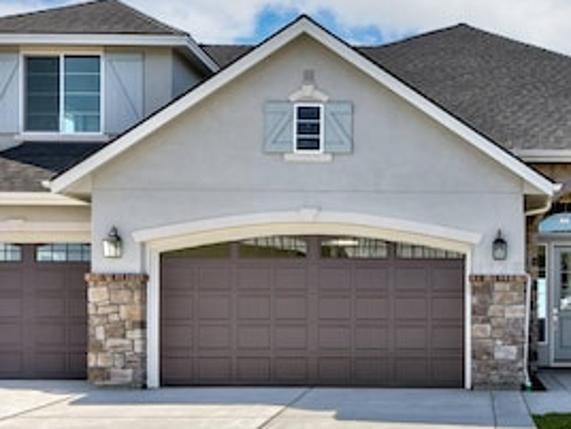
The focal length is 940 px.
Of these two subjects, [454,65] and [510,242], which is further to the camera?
[454,65]

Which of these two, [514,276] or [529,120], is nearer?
[514,276]

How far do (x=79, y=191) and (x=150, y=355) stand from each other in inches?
100

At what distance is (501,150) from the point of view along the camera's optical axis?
1249 centimetres

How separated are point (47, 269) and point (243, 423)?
562 centimetres

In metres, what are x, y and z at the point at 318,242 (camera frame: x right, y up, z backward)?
(0.49, -0.40, -13.68)

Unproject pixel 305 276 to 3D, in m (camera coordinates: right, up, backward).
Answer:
(0.31, -0.89, -13.69)

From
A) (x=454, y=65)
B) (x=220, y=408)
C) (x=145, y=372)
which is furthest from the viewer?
(x=454, y=65)

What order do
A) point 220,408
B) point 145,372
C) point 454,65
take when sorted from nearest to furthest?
point 220,408 < point 145,372 < point 454,65

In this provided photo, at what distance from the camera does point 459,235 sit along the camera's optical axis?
12.9 meters

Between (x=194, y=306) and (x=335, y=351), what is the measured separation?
2138mm

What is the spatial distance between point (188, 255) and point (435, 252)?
3.60 metres

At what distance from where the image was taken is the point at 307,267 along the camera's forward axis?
44.9ft

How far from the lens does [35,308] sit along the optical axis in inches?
597

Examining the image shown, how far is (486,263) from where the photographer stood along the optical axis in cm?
1293

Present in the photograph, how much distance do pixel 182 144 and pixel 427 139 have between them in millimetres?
3466

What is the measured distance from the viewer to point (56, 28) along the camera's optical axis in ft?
54.5

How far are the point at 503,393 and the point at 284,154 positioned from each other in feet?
14.7

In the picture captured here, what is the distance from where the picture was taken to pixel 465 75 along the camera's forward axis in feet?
58.0

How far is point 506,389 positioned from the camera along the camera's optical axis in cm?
1285

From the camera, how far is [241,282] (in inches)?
547

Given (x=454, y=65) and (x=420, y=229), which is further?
(x=454, y=65)

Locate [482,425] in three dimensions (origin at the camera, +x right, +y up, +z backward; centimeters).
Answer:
(214, -230, -1012)
